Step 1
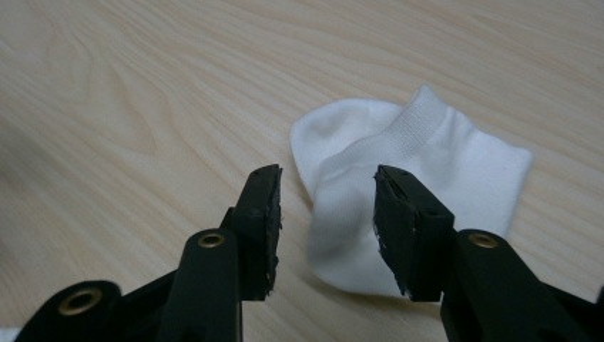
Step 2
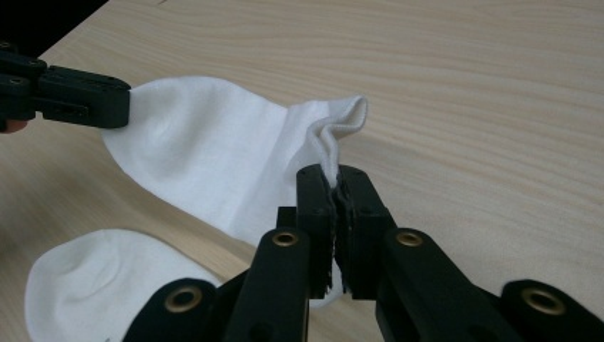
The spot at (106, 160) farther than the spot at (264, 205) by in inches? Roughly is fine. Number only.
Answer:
3
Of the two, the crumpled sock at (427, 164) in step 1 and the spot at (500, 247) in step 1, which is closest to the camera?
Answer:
spot at (500, 247) in step 1
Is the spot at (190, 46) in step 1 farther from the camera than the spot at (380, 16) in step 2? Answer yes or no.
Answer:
no
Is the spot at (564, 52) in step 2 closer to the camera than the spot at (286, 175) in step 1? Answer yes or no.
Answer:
no
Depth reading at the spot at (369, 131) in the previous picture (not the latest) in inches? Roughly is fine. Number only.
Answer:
6
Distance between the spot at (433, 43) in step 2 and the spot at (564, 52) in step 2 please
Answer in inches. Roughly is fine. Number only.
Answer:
3
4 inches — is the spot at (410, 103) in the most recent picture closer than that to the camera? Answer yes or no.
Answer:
no
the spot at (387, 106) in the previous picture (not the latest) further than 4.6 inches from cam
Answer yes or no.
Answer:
yes
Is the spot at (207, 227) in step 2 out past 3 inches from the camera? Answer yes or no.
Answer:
yes
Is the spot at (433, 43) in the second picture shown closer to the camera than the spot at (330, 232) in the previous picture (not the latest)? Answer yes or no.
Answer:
no
